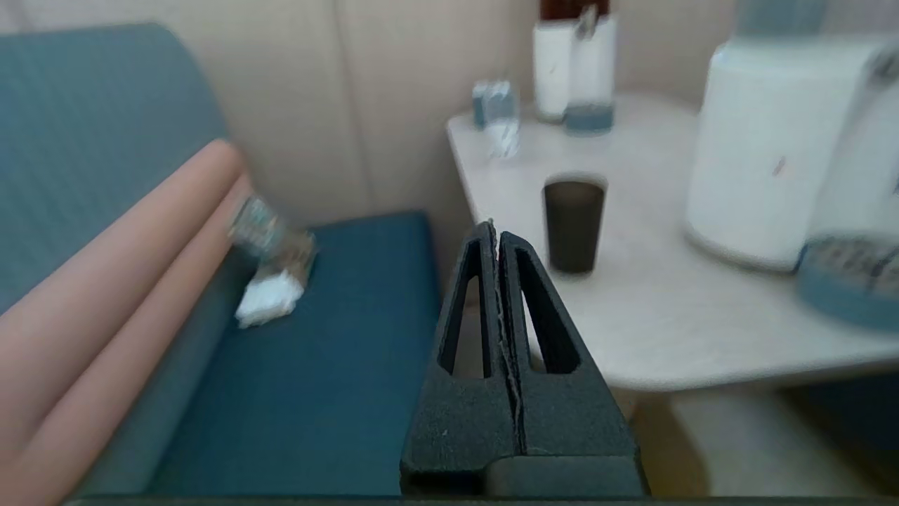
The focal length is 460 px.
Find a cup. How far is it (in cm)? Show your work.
Location: (573, 224)
Endpoints: (574, 172), (574, 274)
Size in pixels = 274 − 172 = 102 px
Real size ≈ 12.9 cm
Depth = focal length × real size ÷ size in pixels = 460 × 12.9 ÷ 102 = 58.2 cm
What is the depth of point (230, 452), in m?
0.793
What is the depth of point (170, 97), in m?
1.102
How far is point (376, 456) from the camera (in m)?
0.742
